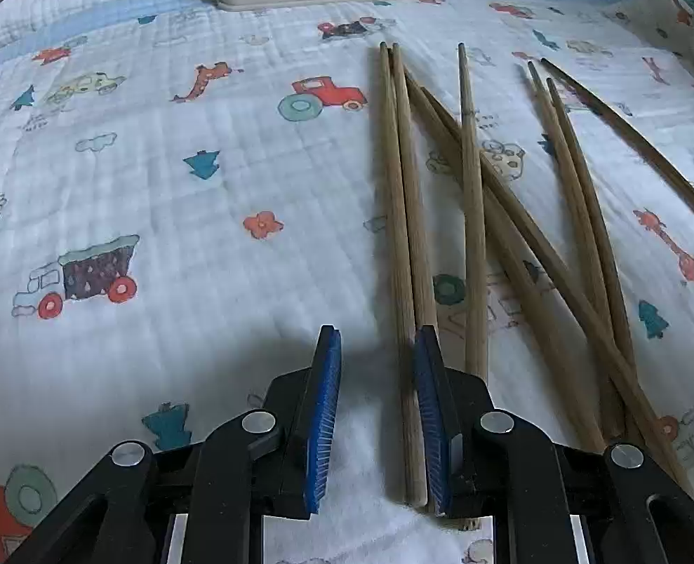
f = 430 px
[request] So how far away from us is the chopsticks located at (473, 212) in this picture?
[reply] 16.2 cm
[request] From the camera, how far is the spot at pixel (71, 215)?
[reply] 15.3 cm
[request] How far away from the viewer does the spot at pixel (241, 84) sit?
[reply] 20.5 cm
[request] Let me know whether the spot at pixel (567, 482) is farther from the camera than 10 cm. Write 1 for yes and 0 for no.
[reply] 0
[request] what depth is the spot at pixel (426, 343) at
[reply] 10.9 cm
[request] In terms of distance to the camera, which is greater: the spot at pixel (643, 166) or the spot at pixel (469, 532)?
[reply] The spot at pixel (643, 166)
[request] What's the as-the-crow-flies distance from the spot at pixel (426, 343) to the chopsticks located at (473, 212)?
[reply] 7.4 cm
[request] Given 22 cm, is the spot at pixel (369, 326) nearer the camera than that? Write 1 for yes and 0 for no.
[reply] 1
